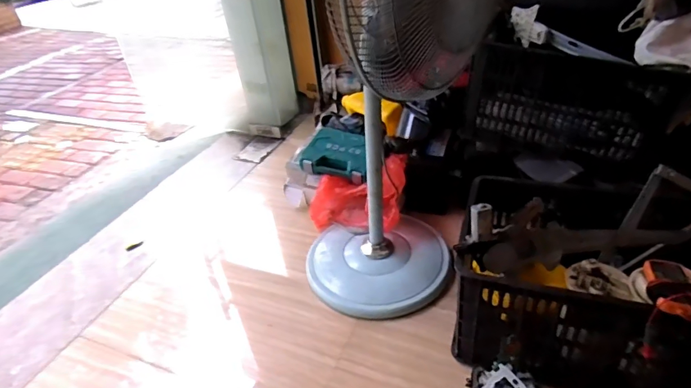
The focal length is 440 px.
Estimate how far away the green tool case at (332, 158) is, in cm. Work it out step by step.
Endpoints: (298, 155), (366, 155)
Actual size ≈ 21.7 cm
Apparent size = 366 − 298 = 68 px
Depth = focal length × actual size / apparent size = 440 × 21.7 / 68 = 140.4 cm
